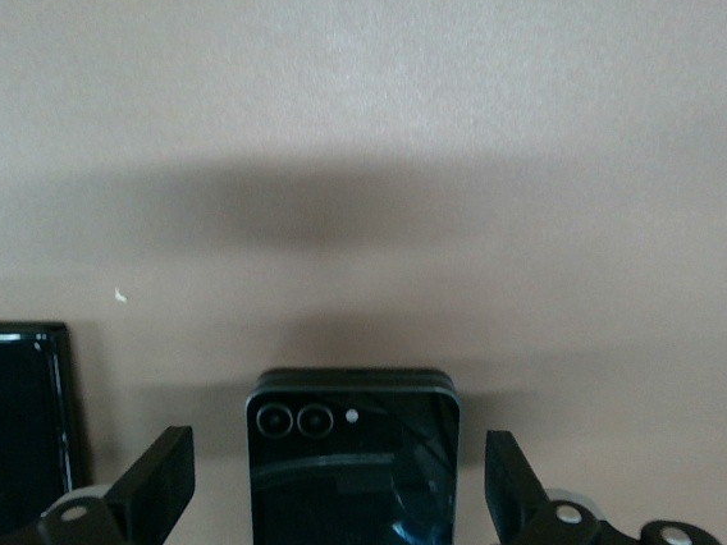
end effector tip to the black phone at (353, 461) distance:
0.009 m
